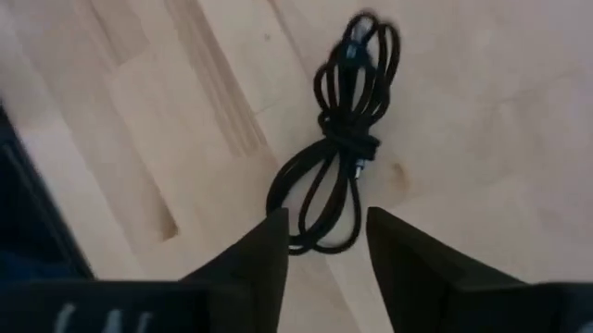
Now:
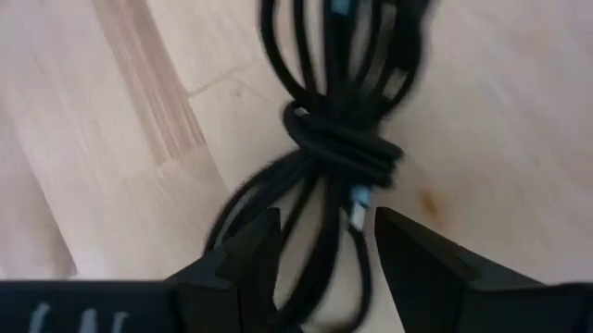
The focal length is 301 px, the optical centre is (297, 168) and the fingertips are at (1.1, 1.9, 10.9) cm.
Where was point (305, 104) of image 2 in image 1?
[330, 115]
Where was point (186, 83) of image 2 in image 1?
[253, 107]
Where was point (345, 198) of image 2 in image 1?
[352, 164]
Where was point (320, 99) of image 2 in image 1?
[337, 112]
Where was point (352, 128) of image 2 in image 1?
[356, 129]
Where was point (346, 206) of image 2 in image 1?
[351, 170]
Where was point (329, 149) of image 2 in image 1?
[344, 140]
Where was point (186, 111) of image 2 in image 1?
[253, 124]
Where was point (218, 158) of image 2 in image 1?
[274, 152]
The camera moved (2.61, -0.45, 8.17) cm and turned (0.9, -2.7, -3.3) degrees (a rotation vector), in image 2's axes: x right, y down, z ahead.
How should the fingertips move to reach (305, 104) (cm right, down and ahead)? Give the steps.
Match in image 1: (330, 115)
Lens distortion: small
With the camera's turn undone = (330, 115) rotated by (-0.9, 2.7, 3.3) degrees = (347, 122)
Parallax in x = 347 - 305 = 42 px
Pixels from centre = 347 - 297 = 50 px
Depth = (focal length * move right - pixels from centre * move ahead) / parallax = (301 * 2.61 - 50 * 8.17) / 42 = (785.61 - 408.5) / 42 = 377.11 / 42 = 9.0 cm
Right of the camera = (x - centre x) * depth / focal length = (305 - 297) * 9.0 / 301 = 0.2 cm
Down from the camera = (y - centre y) * depth / focal length = (104 - 168) * 9.0 / 301 = -1.9 cm
Offset = (right, down, depth) - fingertips = (0.2, -1.9, 9.0) - (1.1, 1.9, 10.9) = (-0.9, -3.8, -1.9) cm
Between the fingers? no
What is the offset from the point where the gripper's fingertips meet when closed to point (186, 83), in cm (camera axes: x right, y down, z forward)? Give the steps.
Match in image 1: (253, 107)
Lens distortion: small
With the camera's turn undone = (253, 107) rotated by (-0.9, 2.7, 3.3) degrees = (271, 110)
Parallax in x = 271 - 186 = 85 px
Pixels from centre = 271 - 297 = -26 px
Depth = (focal length * move right - pixels from centre * move ahead) / parallax = (301 * 2.61 - (-26) * 8.17) / 85 = (785.61 - (-212.42)) / 85 = 998.03 / 85 = 11.7 cm
Right of the camera = (x - centre x) * depth / focal length = (186 - 297) * 11.7 / 301 = -4.3 cm
Down from the camera = (y - centre y) * depth / focal length = (83 - 168) * 11.7 / 301 = -3.3 cm
Offset = (right, down, depth) - fingertips = (-4.3, -3.3, 11.7) - (1.1, 1.9, 10.9) = (-5.4, -5.2, 0.8) cm
Between the fingers? no
